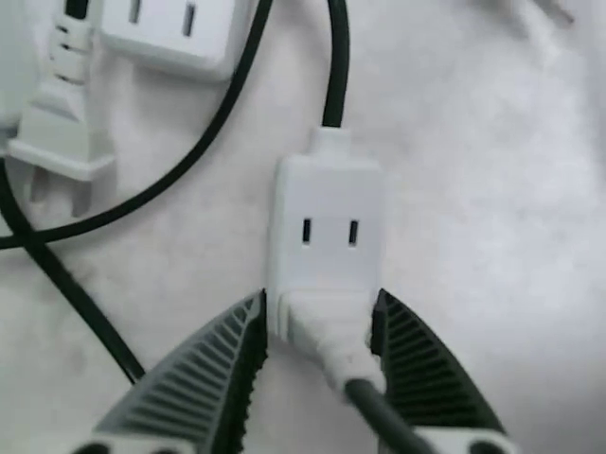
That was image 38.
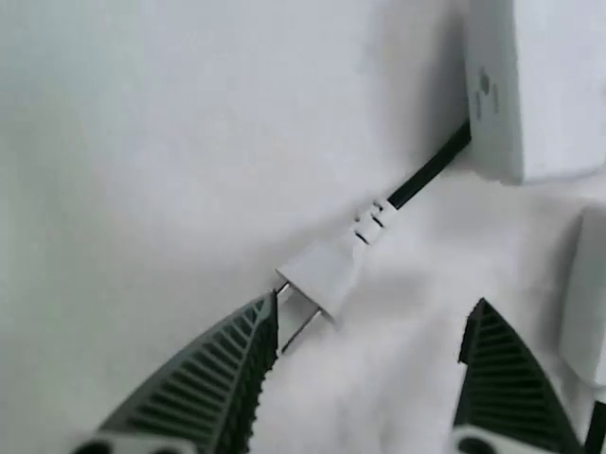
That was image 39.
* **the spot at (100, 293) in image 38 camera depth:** 0.137m
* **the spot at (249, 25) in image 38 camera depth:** 0.115m
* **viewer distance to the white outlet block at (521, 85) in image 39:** 0.096m
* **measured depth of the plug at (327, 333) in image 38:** 0.087m
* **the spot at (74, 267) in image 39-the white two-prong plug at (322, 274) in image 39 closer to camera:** the white two-prong plug at (322, 274) in image 39
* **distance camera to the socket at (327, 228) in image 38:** 0.104m
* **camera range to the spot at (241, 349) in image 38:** 0.099m
